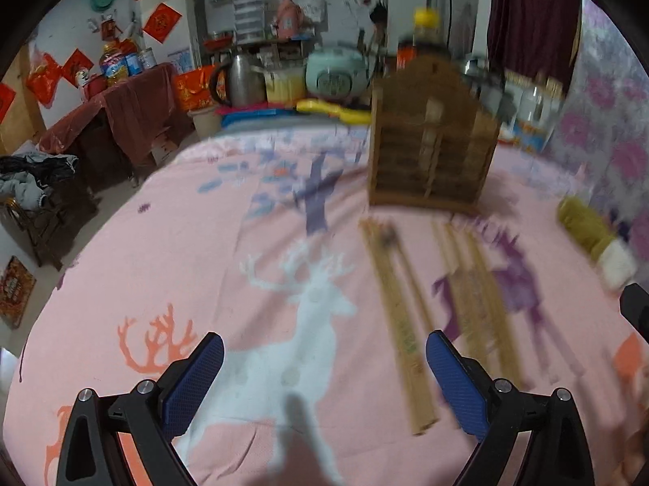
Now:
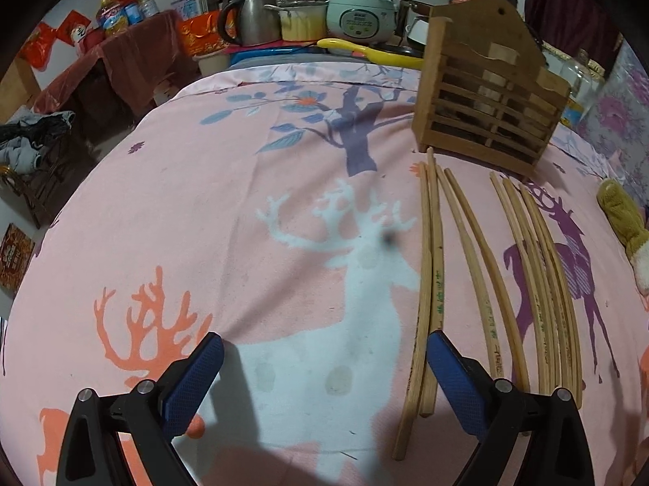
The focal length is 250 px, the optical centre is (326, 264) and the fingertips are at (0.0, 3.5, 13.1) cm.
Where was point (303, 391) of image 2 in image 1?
[265, 384]
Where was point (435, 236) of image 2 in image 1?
[373, 275]
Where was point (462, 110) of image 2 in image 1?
[400, 170]
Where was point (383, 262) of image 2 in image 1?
[326, 297]
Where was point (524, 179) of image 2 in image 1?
[470, 215]
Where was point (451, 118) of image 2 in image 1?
[392, 178]
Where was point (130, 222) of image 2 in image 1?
[145, 270]
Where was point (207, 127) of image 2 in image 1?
[202, 195]
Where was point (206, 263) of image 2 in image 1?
[204, 300]
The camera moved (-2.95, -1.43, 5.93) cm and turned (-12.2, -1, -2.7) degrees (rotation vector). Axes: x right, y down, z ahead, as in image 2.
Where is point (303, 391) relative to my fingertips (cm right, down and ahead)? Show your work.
Match in image 1: (265, 384)
Lens distortion: large, but it mostly cancels out here
With the camera's turn undone = (265, 384) rotated by (12.2, 1, 2.7) degrees = (270, 321)
Shift in y = 321 - 391 = -70 px
Pixels from centre = 321 - 264 = 57 px
Depth = (focal length × move down - pixels from centre × move ahead) / shift = (250 × (-1.43) - 57 × 5.93) / (-70) = (-357.5 - 338.01) / (-70) = -695.51 / (-70) = 9.9 cm
Right of the camera ≈ -1.0 cm
Down from the camera ≈ 5.6 cm
From the fingertips = (right, down, depth) - fingertips = (-1.0, 5.6, 9.9) - (0.0, 3.5, 13.1) = (-1.0, 2.1, -3.2) cm
Between the fingers? maybe
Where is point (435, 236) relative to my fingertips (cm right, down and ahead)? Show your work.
Match in image 1: (373, 275)
Lens distortion: too large to triangulate
Estimated depth ≈ 15.2 cm
Right of the camera ≈ 7.1 cm
Down from the camera ≈ -1.8 cm
From the fingertips = (right, down, depth) - fingertips = (7.1, -1.8, 15.2) - (0.0, 3.5, 13.1) = (7.1, -5.3, 2.1) cm
Between the fingers? no
